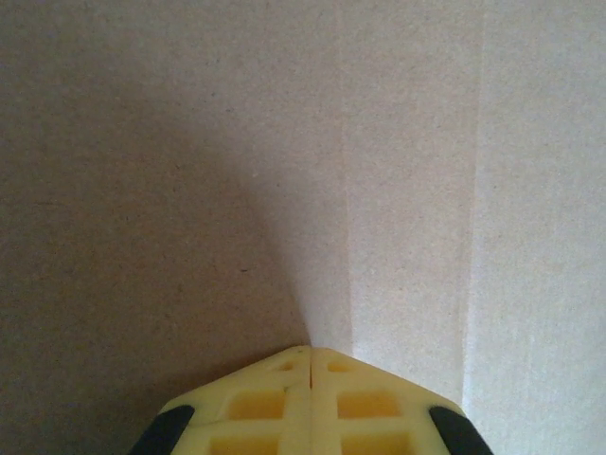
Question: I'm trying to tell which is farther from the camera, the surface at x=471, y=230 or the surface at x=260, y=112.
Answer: surface at x=471, y=230

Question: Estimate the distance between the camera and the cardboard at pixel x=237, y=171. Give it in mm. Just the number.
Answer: 75

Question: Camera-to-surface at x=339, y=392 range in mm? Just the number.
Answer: 70

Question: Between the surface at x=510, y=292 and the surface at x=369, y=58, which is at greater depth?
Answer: surface at x=510, y=292

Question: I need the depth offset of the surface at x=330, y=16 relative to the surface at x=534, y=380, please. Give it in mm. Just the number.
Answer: -96

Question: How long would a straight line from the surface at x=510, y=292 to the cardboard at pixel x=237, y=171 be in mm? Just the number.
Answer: 123

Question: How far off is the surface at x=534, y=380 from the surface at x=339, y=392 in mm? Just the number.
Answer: 152

